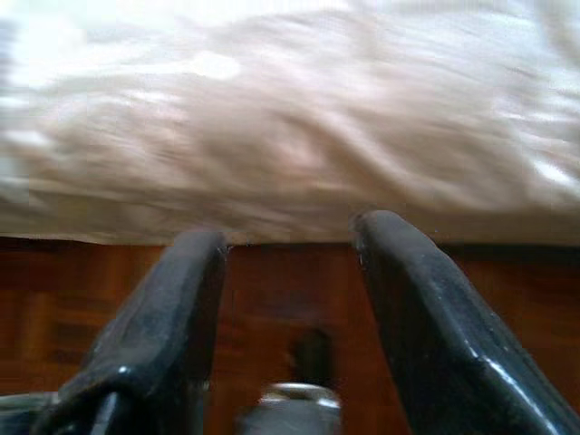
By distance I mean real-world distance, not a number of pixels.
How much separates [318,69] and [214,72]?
79mm

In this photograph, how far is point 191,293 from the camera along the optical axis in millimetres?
66

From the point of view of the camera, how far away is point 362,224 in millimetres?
98

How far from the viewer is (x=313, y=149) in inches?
11.00

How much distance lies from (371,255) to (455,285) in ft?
0.092

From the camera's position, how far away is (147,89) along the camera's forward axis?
0.284 meters

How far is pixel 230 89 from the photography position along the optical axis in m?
0.274

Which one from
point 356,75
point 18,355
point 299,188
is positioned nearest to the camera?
point 356,75

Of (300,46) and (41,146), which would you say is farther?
(41,146)

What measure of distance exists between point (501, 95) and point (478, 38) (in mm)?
43

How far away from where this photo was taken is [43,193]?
0.361 m

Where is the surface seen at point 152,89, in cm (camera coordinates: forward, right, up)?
(28.3, -10.3, 9.7)

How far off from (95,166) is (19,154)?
0.219 ft

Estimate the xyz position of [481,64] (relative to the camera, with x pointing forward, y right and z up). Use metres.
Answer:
(0.249, 0.137, 0.104)

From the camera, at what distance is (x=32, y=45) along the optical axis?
0.980 ft

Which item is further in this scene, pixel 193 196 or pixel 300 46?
pixel 193 196

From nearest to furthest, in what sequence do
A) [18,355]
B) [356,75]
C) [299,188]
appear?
[356,75]
[299,188]
[18,355]

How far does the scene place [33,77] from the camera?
0.978ft

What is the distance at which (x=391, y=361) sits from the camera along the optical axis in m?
0.081

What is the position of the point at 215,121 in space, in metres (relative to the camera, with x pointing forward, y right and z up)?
(0.282, -0.054, 0.071)

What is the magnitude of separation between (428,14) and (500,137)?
101 mm

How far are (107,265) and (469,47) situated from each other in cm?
82.5

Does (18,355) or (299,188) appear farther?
(18,355)
